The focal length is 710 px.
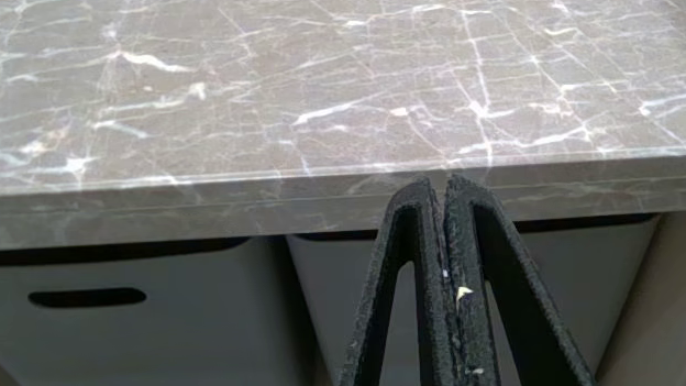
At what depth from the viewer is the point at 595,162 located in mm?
301

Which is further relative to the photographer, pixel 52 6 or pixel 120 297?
pixel 120 297

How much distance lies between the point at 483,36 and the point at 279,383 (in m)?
0.352

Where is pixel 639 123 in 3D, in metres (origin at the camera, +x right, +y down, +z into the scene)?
(0.132, -0.031, 0.312)

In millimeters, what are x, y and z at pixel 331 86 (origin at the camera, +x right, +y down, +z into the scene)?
(-6, -52, 350)

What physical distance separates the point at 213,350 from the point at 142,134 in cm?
25.2

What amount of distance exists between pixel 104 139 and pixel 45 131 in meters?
0.032

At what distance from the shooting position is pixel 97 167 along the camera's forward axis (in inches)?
12.67

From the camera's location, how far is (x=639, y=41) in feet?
1.169

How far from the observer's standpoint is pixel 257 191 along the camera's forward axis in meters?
0.312

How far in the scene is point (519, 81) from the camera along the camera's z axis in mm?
340

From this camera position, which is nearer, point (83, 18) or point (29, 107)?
point (29, 107)

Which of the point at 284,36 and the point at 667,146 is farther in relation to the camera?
the point at 284,36

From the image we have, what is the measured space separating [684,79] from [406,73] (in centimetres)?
13.3

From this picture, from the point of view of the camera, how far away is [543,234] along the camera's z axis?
43.3cm

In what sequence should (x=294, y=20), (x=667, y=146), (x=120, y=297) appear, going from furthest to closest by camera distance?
(x=120, y=297) → (x=294, y=20) → (x=667, y=146)

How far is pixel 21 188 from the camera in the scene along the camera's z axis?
0.317 meters

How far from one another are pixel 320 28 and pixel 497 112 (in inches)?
4.61

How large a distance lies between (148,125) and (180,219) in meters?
0.049

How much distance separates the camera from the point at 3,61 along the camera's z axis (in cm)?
39.4

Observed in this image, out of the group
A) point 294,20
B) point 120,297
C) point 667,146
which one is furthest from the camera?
point 120,297

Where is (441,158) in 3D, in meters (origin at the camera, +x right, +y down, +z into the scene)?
(0.042, -0.015, 0.307)

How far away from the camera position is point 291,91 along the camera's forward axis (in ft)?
1.148
